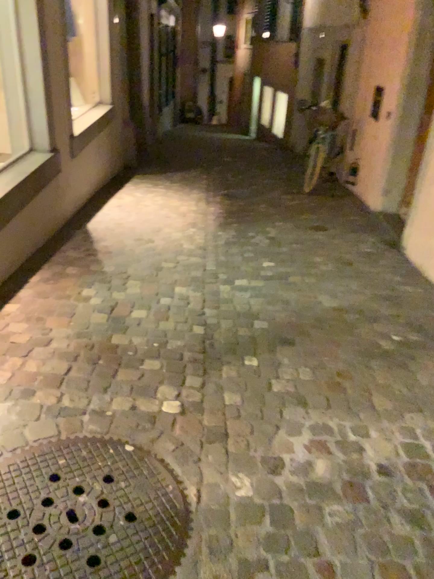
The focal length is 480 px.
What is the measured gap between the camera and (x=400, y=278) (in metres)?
3.55

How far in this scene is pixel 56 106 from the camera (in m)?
3.66

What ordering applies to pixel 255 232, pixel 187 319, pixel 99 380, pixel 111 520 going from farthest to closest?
1. pixel 255 232
2. pixel 187 319
3. pixel 99 380
4. pixel 111 520

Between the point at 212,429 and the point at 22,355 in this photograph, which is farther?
the point at 22,355

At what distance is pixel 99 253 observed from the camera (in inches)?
141

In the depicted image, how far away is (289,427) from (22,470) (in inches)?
39.1

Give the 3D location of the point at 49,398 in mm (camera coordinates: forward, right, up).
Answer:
(1951, -674, -465)

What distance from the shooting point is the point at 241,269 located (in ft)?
11.8

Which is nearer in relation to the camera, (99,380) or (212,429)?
(212,429)

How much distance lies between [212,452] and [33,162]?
8.55ft

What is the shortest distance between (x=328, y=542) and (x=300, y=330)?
137 centimetres

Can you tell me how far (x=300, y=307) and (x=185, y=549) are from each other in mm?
1822

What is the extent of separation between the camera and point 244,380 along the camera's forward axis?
7.31 feet

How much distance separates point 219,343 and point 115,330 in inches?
21.6

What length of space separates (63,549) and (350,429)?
1138mm

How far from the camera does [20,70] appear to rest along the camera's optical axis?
3510mm

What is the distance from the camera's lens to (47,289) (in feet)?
9.43

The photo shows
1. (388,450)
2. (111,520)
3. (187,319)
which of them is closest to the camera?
(111,520)

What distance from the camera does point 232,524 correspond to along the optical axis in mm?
1481

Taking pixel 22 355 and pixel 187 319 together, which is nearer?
pixel 22 355

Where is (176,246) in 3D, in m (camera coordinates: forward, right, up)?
(3.97, -0.33, 0.30)

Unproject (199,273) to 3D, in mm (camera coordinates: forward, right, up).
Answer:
(3436, -123, 68)

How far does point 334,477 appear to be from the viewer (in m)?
1.69
